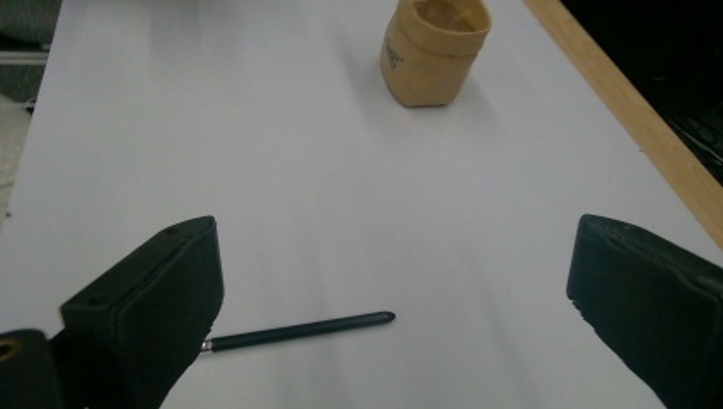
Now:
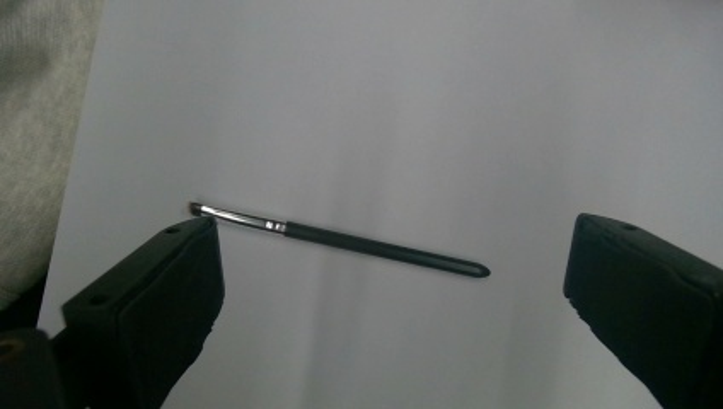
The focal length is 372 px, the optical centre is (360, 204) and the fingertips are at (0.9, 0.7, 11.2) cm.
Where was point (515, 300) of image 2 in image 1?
[425, 331]
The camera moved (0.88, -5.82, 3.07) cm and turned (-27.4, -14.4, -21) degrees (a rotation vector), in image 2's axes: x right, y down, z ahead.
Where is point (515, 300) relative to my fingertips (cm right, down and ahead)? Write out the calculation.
In image 1: (425, 331)
Lens distortion: small
With the camera's turn undone = (425, 331) rotated by (27.4, 14.4, 21) degrees = (501, 186)
Parallax in y = 186 - 300 = -114 px
Pixels from centre = 186 - 204 = -18 px
Depth = (focal length · move down - pixels from centre · move ahead) / parallax = (372 · (-5.82) - (-18) · 3.07) / (-114) = (-2165.04 - (-55.26)) / (-114) = -2109.78 / (-114) = 18.5 cm
Right of the camera = (x - centre x) · depth / focal length = (515 - 360) · 18.5 / 372 = 7.7 cm
Down from the camera = (y - centre y) · depth / focal length = (300 - 204) · 18.5 / 372 = 4.8 cm
Offset = (right, down, depth) - fingertips = (7.7, 4.8, 18.5) - (0.9, 0.7, 11.2) = (6.8, 4.1, 7.3) cm
Between the fingers? no
